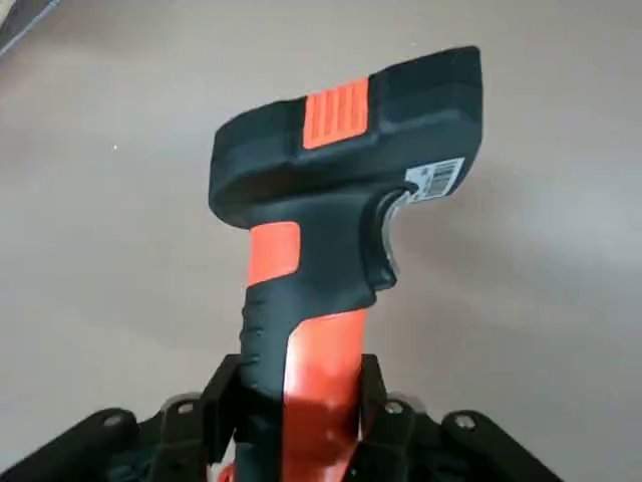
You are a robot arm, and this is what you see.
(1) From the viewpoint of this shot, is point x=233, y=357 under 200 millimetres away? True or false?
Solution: true
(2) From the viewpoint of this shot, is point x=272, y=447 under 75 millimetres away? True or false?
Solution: false
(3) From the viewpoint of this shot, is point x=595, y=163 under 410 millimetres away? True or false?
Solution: true
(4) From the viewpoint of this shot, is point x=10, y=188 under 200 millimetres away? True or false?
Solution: false
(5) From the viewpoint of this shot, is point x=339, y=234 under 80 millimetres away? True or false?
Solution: false
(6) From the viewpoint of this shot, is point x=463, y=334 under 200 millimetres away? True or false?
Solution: false
